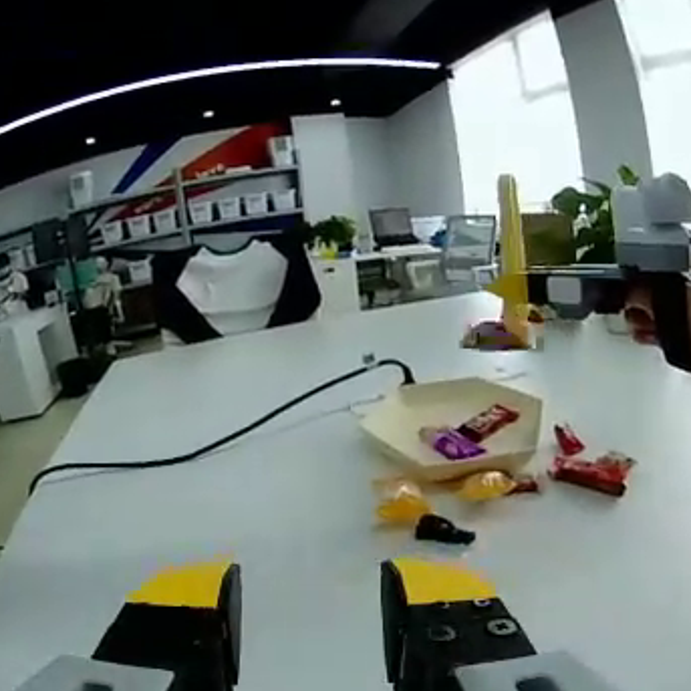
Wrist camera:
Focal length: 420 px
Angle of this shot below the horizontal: 16 degrees
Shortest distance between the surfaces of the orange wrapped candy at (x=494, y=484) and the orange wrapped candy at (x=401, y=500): 1.3 in
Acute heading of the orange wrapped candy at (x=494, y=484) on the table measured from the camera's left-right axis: 18 degrees
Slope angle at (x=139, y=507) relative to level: 0 degrees
